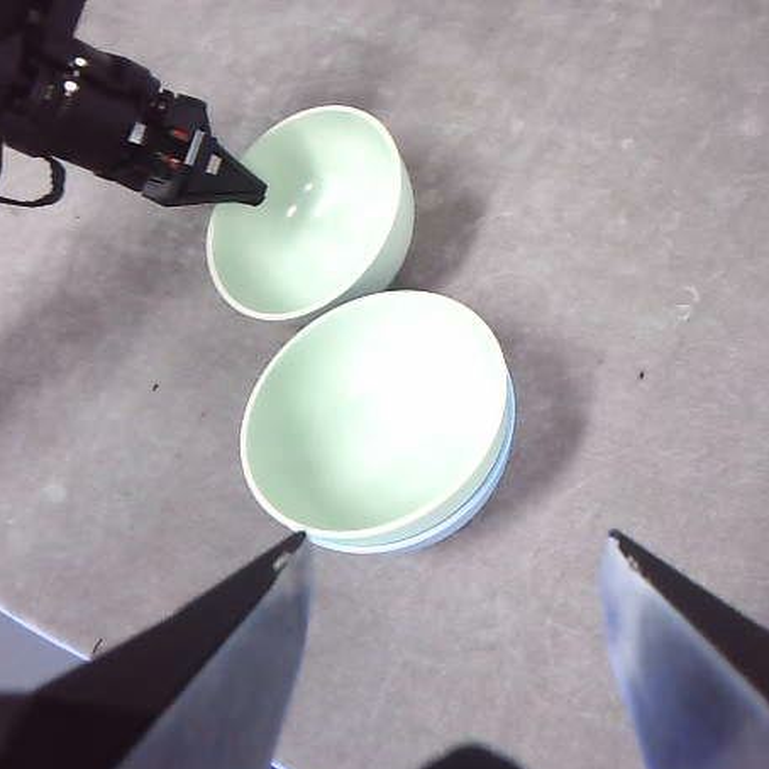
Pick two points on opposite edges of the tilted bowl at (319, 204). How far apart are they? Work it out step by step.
True span ≈ 12.8 cm
Edge pixels: (208, 249), (408, 176)
Apparent span = √((408 - 208)² + (249 - 176)²) = 213 px
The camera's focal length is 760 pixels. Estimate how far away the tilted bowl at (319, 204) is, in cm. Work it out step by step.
Depth = focal length × true span / apparent span = 760 × 12.8 / 213 = 45.7 cm
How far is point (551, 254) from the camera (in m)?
0.465
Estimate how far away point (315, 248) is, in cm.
49.4
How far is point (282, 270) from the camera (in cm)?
48.0
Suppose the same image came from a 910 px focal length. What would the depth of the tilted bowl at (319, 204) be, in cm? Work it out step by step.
Depth = focal length × true span / apparent span = 910 × 12.8 / 213 = 54.7 cm
